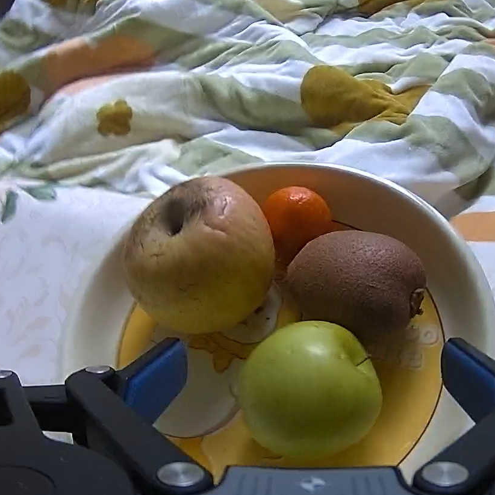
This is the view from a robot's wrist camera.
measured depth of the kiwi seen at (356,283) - 18.3 centimetres
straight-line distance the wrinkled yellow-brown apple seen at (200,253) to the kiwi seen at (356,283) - 6.4 centimetres
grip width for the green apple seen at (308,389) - 4.7 centimetres
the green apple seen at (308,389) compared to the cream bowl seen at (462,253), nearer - the green apple
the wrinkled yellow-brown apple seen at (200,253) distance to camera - 17.4 centimetres
